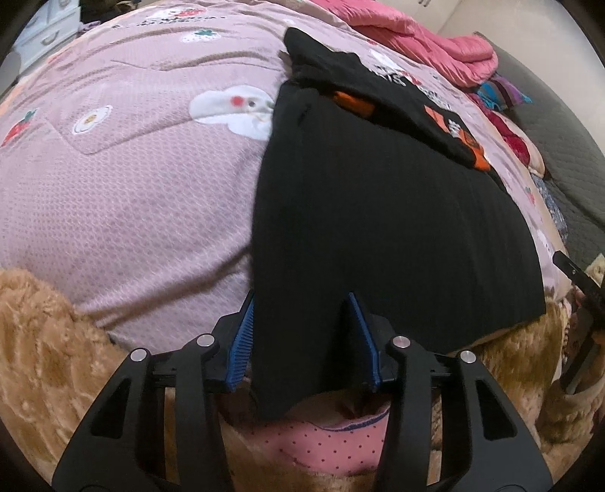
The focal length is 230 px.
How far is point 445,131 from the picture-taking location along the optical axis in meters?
0.274

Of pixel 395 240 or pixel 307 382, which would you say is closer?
pixel 307 382

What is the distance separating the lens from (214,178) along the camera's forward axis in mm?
123

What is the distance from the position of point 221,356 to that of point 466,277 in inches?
6.92

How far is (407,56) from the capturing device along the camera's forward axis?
748 millimetres

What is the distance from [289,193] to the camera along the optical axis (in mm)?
120

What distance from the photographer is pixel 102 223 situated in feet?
0.300

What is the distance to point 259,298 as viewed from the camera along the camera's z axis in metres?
0.101

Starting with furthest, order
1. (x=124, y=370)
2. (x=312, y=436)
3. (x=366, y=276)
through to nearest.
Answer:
(x=312, y=436) → (x=366, y=276) → (x=124, y=370)

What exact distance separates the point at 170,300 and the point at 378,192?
0.468ft

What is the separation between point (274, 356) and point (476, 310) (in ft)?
0.526

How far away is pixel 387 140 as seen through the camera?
198 millimetres

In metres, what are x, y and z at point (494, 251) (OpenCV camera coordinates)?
(0.195, 0.011, 0.177)

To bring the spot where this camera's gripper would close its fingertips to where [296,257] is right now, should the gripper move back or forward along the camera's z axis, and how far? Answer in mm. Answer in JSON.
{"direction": "back", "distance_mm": 19}

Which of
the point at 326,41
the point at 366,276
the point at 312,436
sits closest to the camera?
the point at 366,276

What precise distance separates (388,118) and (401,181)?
0.348 feet

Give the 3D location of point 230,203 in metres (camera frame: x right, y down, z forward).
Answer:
(-0.040, -0.021, 0.123)

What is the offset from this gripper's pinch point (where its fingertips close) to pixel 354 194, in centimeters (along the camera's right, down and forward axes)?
(3.2, -6.3, 1.0)

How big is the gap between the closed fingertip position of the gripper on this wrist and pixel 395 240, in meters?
0.068

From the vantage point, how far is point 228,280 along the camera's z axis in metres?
0.117

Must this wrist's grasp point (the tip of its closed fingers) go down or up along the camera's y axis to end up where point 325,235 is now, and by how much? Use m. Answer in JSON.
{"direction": "up", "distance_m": 0.038}

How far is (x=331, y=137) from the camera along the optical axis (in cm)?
15.8

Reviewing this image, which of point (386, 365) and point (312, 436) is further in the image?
point (312, 436)

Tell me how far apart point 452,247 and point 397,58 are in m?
0.738

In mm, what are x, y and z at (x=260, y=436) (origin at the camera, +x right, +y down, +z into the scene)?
(-55, 258, 223)

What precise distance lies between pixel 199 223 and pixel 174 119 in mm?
85

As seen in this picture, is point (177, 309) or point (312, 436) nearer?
point (177, 309)
